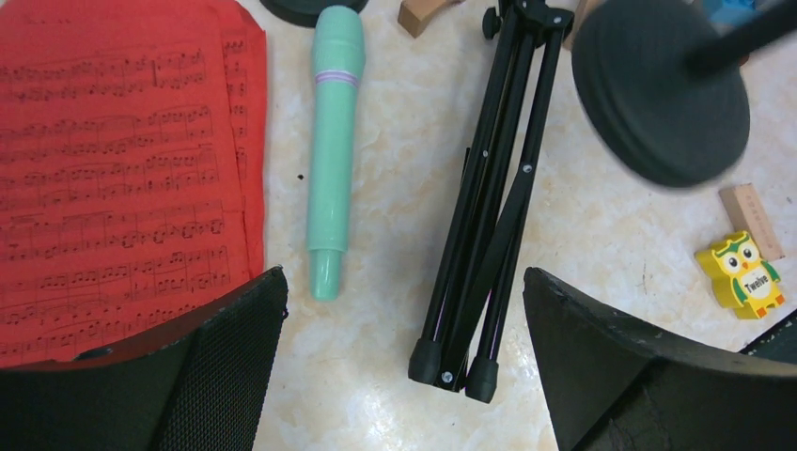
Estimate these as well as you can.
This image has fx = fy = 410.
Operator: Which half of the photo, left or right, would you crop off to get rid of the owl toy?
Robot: right
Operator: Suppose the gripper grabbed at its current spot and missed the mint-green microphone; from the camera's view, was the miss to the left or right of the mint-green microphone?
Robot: right
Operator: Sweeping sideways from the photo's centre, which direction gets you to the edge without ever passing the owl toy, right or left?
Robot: left
